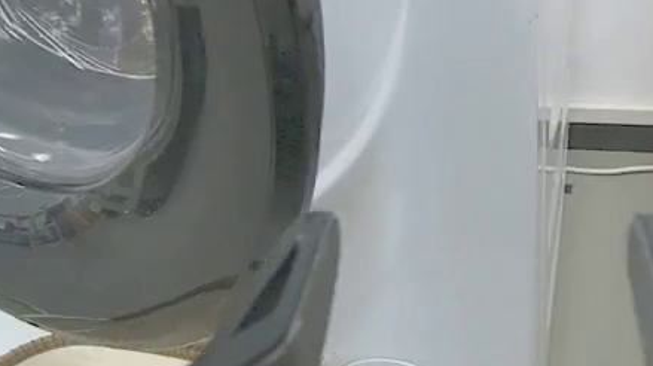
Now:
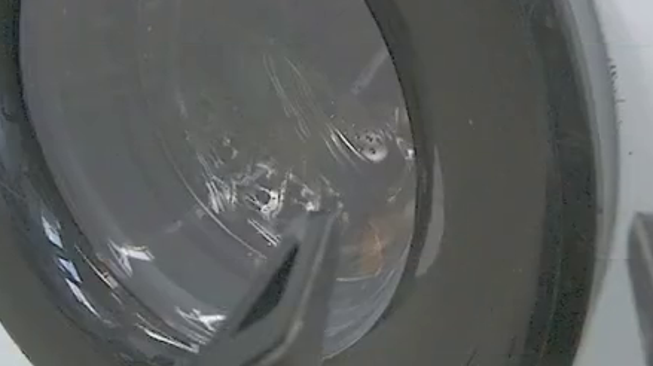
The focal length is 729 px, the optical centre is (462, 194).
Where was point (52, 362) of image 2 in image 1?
out of view
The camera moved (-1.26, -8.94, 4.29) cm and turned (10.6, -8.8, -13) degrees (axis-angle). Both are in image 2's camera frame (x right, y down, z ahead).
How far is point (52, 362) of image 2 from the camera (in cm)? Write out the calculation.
Match in image 1: out of view, so can't triangulate
Estimated depth ≈ 50.8 cm
